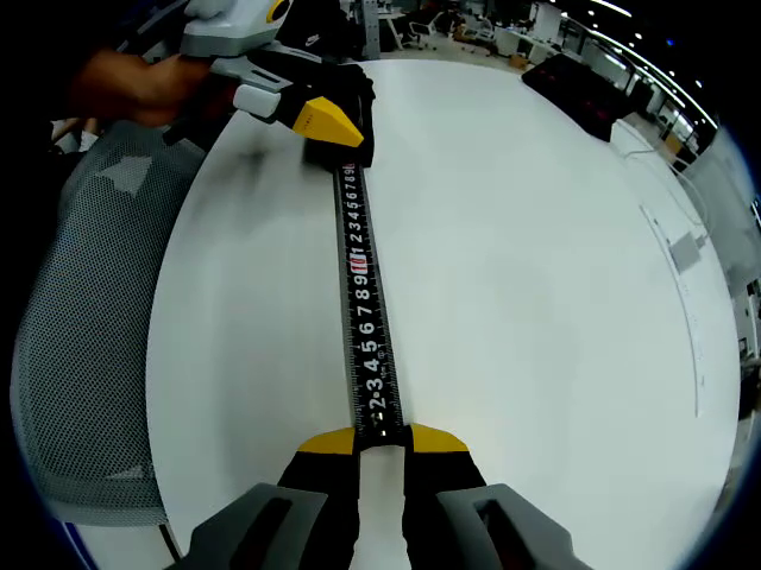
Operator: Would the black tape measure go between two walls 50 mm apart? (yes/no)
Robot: Yes.
